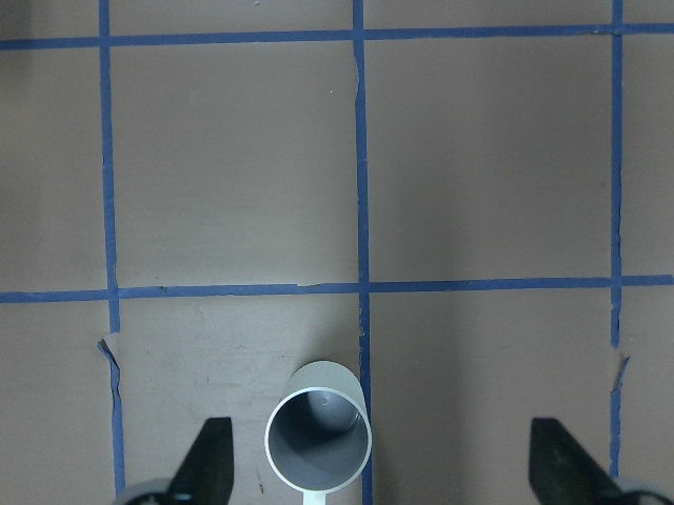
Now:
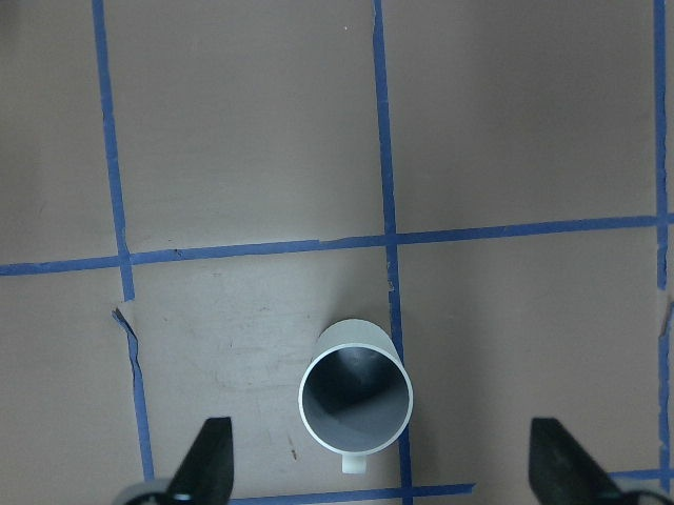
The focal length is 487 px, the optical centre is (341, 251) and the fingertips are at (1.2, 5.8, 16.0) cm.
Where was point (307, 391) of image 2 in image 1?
[275, 429]
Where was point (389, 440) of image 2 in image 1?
[347, 480]
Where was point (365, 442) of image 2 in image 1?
[326, 481]
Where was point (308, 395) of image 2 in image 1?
[275, 432]
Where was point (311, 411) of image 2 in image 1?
[277, 448]
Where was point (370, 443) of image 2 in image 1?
[329, 482]
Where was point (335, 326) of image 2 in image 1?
[307, 367]
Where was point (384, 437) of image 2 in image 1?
[343, 477]
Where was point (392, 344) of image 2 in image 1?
[359, 387]
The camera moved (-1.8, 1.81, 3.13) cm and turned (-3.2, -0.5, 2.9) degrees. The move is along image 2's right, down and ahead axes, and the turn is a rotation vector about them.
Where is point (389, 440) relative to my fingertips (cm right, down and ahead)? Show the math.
In image 1: (347, 480)
Lens distortion: small
With the camera's turn undone = (347, 480) rotated by (3.2, 0.5, -2.9) degrees = (362, 447)
Disparity in x = 362 - 389 = -27 px
Pixels from centre = 362 - 341 = 21 px
Depth = (focal length × move right - pixels from centre × move ahead) / disparity = (487 × (-1.8) - 21 × 3.13) / (-27) = (-876.6 - 65.73) / (-27) = -942.33 / (-27) = 34.9 cm
Right of the camera = (x - centre x) × depth / focal length = (389 - 341) × 34.9 / 487 = 3.4 cm
Down from the camera = (y - centre y) × depth / focal length = (440 - 251) × 34.9 / 487 = 13.5 cm
From the fingertips = (right, down, depth) - fingertips = (3.4, 13.5, 34.9) - (1.2, 5.8, 16.0) = (2.2, 7.7, 18.9) cm
Between the fingers? no
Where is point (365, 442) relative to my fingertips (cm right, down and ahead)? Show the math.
In image 1: (326, 481)
Lens distortion: small
With the camera's turn undone = (326, 481) rotated by (3.2, 0.5, -2.9) degrees = (341, 449)
Disparity in x = 341 - 365 = -24 px
Pixels from centre = 341 - 341 = 0 px
Depth = (focal length × move right - pixels from centre × move ahead) / disparity = (487 × (-1.8) - 0 × 3.13) / (-24) = (-876.6 - 0) / (-24) = -876.6 / (-24) = 36.5 cm
Right of the camera = (x - centre x) × depth / focal length = (365 - 341) × 36.5 / 487 = 1.8 cm
Down from the camera = (y - centre y) × depth / focal length = (442 - 251) × 36.5 / 487 = 14.3 cm
From the fingertips = (right, down, depth) - fingertips = (1.8, 14.3, 36.5) - (1.2, 5.8, 16.0) = (0.6, 8.5, 20.5) cm
Between the fingers? no
